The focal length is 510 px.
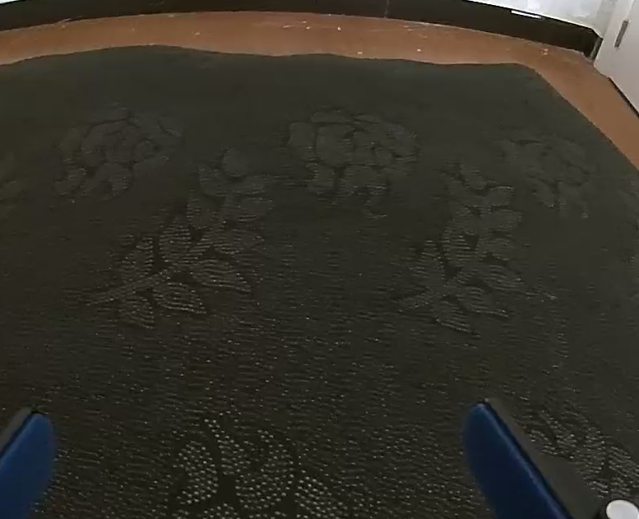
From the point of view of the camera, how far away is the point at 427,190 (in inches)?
12.91

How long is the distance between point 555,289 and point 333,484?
180mm

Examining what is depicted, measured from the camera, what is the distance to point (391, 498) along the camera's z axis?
0.202 m

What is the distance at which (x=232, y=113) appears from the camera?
0.358m

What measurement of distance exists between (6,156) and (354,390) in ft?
0.951

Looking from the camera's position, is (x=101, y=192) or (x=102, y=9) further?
(x=102, y=9)

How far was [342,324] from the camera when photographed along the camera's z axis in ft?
0.840

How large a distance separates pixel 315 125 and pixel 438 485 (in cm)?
25.7

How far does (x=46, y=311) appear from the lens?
239mm

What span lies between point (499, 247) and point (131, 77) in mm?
316

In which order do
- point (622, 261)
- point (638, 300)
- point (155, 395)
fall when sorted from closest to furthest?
point (155, 395) → point (638, 300) → point (622, 261)

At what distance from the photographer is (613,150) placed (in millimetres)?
399

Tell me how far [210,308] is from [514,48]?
164.5 centimetres

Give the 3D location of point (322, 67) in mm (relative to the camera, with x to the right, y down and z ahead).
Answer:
(6, -167, 416)

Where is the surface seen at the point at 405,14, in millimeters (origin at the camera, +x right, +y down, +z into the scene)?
(296, -798, 1500)

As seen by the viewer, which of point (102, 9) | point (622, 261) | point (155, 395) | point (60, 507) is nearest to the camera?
point (60, 507)

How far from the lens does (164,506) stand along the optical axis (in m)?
0.187

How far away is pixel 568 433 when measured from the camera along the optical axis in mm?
228

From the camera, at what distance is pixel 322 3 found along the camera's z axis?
1.459 meters

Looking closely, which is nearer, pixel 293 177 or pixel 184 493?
pixel 184 493

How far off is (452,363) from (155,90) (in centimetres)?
30.0

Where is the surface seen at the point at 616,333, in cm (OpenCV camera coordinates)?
(18.5, 4.4, 27.2)

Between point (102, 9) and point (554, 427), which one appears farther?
point (102, 9)
